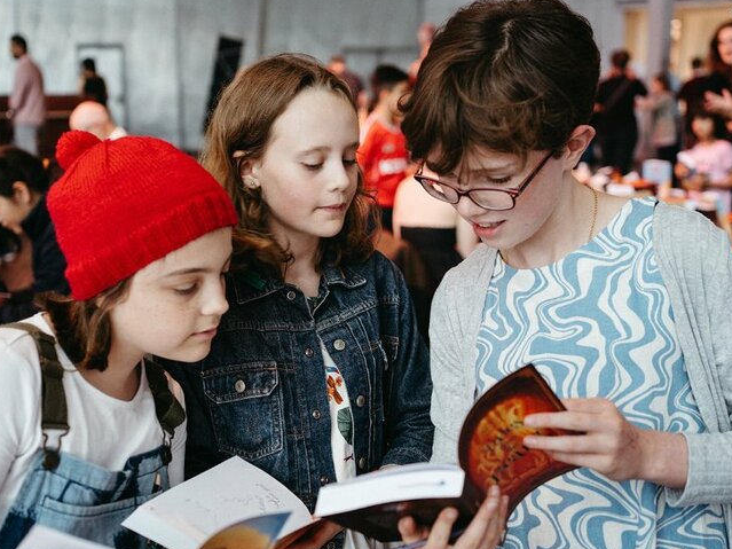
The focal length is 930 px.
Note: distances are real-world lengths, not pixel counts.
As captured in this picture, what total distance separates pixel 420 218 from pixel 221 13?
42.5ft

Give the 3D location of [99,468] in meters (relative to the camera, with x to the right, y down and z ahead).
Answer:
(-0.36, 0.26, 1.26)

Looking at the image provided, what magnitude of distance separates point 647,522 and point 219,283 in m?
0.71

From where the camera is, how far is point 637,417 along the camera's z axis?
136cm

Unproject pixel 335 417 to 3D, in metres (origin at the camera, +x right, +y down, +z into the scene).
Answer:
(-0.05, 0.25, 1.62)

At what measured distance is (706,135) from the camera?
247 inches

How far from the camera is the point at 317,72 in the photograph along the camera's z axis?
1593 millimetres

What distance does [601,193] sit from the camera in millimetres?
1520

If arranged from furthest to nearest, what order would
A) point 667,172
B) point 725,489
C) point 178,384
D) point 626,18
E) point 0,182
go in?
1. point 626,18
2. point 667,172
3. point 0,182
4. point 178,384
5. point 725,489

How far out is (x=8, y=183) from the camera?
4202mm

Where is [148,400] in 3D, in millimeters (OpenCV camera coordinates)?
(-328, 190, 1397)

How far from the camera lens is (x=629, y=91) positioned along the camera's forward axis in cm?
1035

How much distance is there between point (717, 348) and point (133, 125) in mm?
15970

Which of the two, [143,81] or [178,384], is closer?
[178,384]

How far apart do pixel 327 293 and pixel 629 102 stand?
30.6ft

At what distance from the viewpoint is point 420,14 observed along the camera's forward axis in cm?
1876

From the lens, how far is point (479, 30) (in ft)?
4.29

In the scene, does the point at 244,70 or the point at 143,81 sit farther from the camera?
the point at 143,81

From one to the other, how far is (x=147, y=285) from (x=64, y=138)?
279 mm

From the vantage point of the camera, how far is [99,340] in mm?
1286

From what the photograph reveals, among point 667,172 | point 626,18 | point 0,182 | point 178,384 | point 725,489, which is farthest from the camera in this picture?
point 626,18

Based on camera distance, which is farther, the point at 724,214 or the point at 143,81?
the point at 143,81

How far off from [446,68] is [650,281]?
0.42 m
